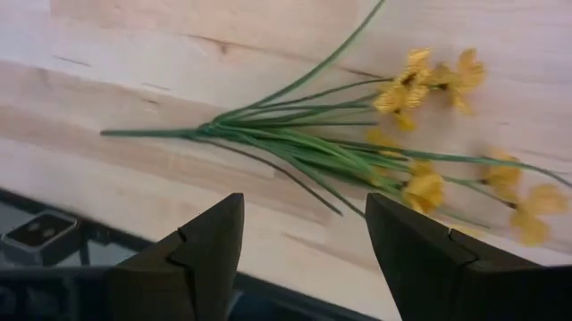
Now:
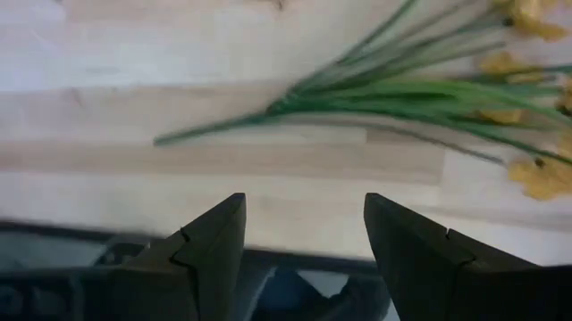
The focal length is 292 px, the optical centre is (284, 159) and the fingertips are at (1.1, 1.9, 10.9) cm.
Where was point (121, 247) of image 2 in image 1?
[48, 219]
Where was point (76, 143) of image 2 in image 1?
[33, 116]
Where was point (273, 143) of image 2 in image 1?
[199, 158]
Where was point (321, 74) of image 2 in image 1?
[242, 111]
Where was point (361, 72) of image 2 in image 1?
[272, 117]
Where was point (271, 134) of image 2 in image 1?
[199, 151]
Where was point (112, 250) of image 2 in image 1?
[37, 220]
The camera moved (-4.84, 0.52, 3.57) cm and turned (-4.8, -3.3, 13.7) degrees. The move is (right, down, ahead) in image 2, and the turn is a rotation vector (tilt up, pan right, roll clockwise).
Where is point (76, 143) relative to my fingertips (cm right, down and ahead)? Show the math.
In image 1: (33, 116)
Lens distortion: small
Corrected for the turn = (33, 116) rotated by (4.8, 3.3, -13.7) degrees = (53, 150)
Parallax in x = 53 - 76 = -23 px
Pixels from centre = 53 - 284 = -231 px
Depth = (focal length · move right - pixels from centre · move ahead) / parallax = (292 · (-4.84) - (-231) · 3.57) / (-23) = (-1413.28 - (-824.67)) / (-23) = -588.61 / (-23) = 25.6 cm
Right of the camera ≈ -18.4 cm
Down from the camera ≈ -1.4 cm
Offset = (right, down, depth) - fingertips = (-18.4, -1.4, 25.6) - (1.1, 1.9, 10.9) = (-19.5, -3.3, 14.7) cm
Is that point where the fingertips would close? no
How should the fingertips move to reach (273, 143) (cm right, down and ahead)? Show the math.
In image 1: (199, 158)
Lens distortion: small
Corrected for the turn = (199, 158) rotated by (4.8, 3.3, -13.7) degrees = (216, 152)
Parallax in x = 216 - 273 = -57 px
Pixels from centre = 216 - 284 = -68 px
Depth = (focal length · move right - pixels from centre · move ahead) / parallax = (292 · (-4.84) - (-68) · 3.57) / (-57) = (-1413.28 - (-242.76)) / (-57) = -1170.52 / (-57) = 20.5 cm
Right of the camera = (x - centre x) · depth / focal length = (273 - 284) · 20.5 / 292 = -0.8 cm
Down from the camera = (y - centre y) · depth / focal length = (143 - 159) · 20.5 / 292 = -1.1 cm
Offset = (right, down, depth) - fingertips = (-0.8, -1.1, 20.5) - (1.1, 1.9, 10.9) = (-1.9, -3.0, 9.6) cm
Is that point where the fingertips would close? no
